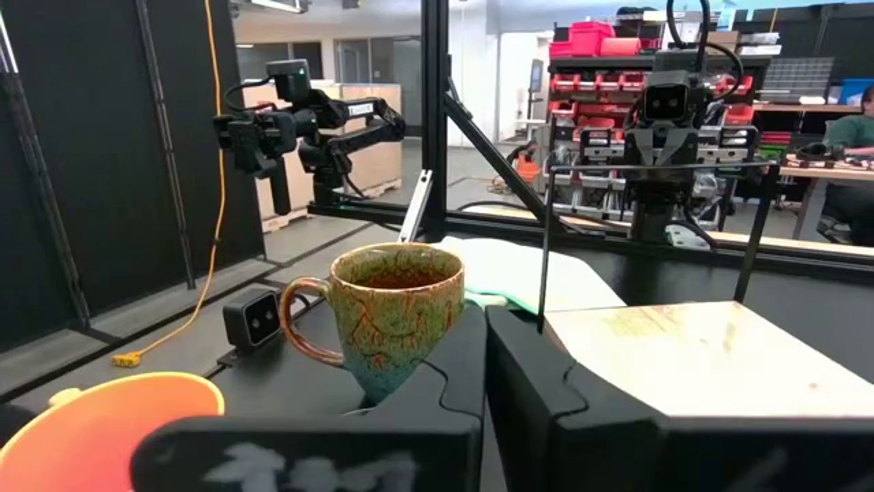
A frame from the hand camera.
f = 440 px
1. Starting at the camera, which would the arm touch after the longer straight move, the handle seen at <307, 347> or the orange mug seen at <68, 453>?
the handle
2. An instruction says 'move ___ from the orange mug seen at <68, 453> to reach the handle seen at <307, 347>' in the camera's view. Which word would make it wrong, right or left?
left
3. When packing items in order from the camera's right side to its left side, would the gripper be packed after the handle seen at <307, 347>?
no
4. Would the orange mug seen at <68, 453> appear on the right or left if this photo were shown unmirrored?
left
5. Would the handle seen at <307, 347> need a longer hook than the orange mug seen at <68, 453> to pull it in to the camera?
yes
